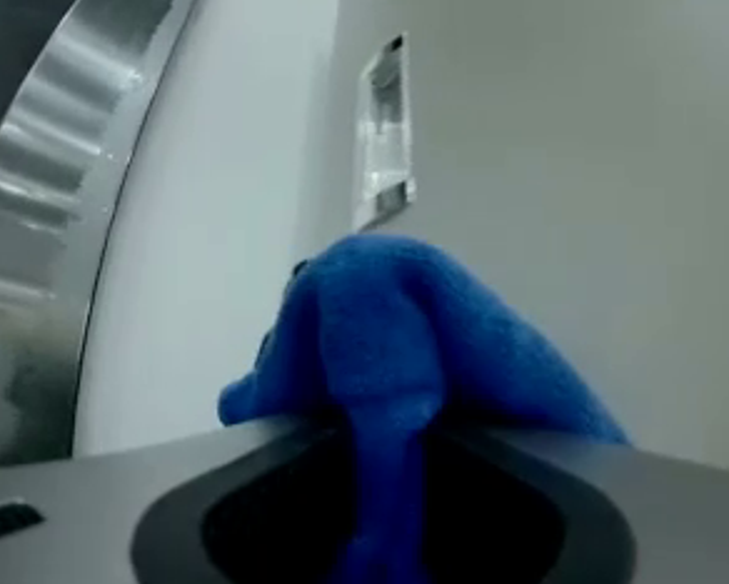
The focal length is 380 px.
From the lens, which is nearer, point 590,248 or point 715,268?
point 715,268

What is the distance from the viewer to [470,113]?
124 mm

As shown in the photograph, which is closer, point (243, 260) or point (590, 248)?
point (590, 248)

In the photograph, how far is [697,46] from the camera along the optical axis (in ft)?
0.19

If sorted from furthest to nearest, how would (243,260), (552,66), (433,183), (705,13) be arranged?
(243,260) → (433,183) → (552,66) → (705,13)

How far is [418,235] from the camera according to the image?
141mm

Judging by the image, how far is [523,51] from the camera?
104 millimetres

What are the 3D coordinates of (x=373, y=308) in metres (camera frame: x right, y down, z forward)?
(0.002, 0.004, 0.094)

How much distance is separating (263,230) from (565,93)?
0.604 feet

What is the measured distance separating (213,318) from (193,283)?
2.2cm

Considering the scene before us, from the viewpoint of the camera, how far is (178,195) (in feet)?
0.64

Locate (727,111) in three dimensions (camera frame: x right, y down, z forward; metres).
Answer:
(0.079, -0.036, 0.055)

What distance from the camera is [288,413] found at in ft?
0.35

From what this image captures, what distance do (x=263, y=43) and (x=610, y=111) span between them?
10.62 inches

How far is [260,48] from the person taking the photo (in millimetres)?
249

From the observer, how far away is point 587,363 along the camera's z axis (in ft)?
0.27

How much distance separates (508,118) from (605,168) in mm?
41

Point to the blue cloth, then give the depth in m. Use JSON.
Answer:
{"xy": [380, 365], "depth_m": 0.093}
